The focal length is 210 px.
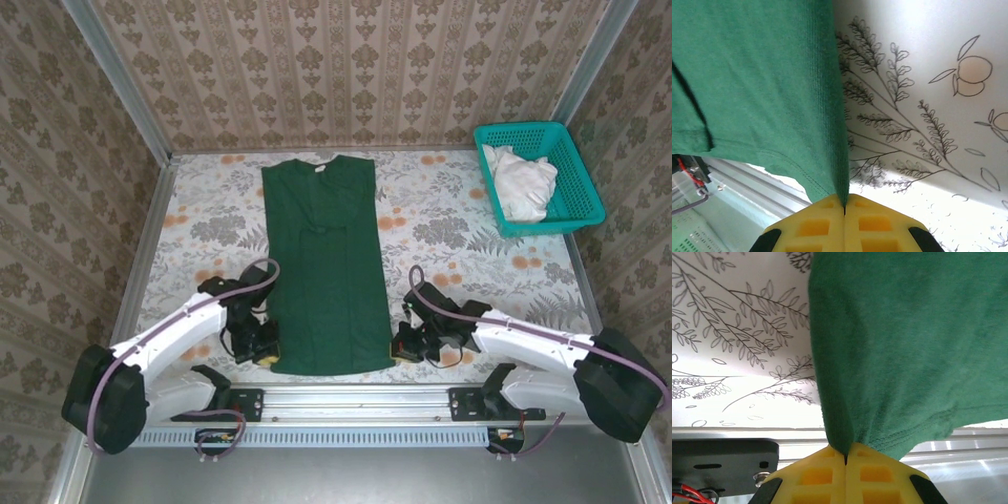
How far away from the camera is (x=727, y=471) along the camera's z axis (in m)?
0.147

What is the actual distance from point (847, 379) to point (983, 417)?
141 millimetres

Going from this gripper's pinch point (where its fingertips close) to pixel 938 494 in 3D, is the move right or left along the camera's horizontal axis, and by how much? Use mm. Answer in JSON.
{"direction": "right", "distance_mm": 24}

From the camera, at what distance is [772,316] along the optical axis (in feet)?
0.278

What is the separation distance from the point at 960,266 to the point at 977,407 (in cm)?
12.3

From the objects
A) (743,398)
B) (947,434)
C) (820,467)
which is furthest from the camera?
(947,434)

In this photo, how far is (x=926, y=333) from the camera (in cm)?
10.4

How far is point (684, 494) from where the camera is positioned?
6.06 inches

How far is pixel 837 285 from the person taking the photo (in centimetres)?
7.9

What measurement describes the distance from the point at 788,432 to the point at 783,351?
6.8cm

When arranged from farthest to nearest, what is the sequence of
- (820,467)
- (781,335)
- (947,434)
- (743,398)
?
(947,434) → (743,398) → (781,335) → (820,467)

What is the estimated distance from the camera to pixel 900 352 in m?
0.108

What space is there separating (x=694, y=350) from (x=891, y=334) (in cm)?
9.0

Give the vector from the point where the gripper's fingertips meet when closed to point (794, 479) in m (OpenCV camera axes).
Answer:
(-0.016, -0.003, -0.030)

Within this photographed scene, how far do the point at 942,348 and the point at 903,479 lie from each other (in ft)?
0.262

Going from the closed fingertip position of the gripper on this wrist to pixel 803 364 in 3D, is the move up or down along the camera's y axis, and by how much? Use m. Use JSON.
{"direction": "up", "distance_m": 0.041}

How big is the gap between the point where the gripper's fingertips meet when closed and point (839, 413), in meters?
0.018

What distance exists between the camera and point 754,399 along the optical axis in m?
0.114

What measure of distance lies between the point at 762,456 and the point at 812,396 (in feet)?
0.204

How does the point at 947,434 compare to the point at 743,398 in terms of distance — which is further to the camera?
the point at 947,434

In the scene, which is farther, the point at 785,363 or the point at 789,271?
the point at 785,363

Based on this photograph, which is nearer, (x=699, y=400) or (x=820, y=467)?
(x=820, y=467)

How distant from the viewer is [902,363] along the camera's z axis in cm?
11.2

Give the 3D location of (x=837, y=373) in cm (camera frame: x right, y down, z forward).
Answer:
(-0.2, -0.2, 10.3)

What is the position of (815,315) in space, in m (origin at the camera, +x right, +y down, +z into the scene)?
(-0.011, -0.026, 0.085)

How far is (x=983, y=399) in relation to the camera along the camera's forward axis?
0.160 meters

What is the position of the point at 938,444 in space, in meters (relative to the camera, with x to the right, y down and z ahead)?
(0.098, 0.067, 0.206)
